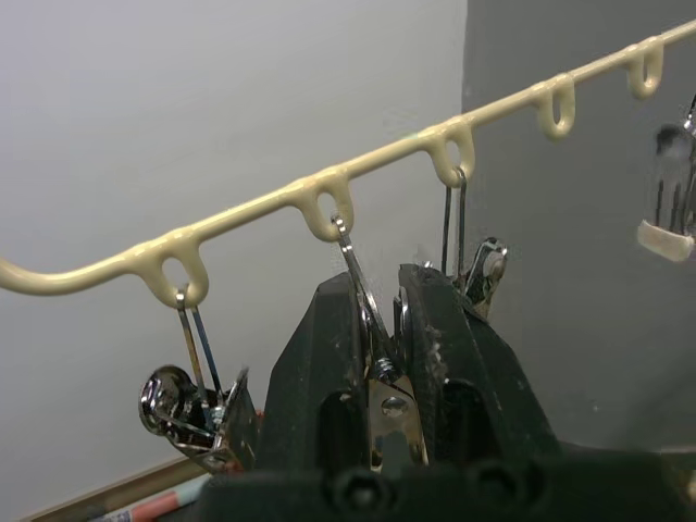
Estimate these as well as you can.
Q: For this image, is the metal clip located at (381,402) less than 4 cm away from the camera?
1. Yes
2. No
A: 2.
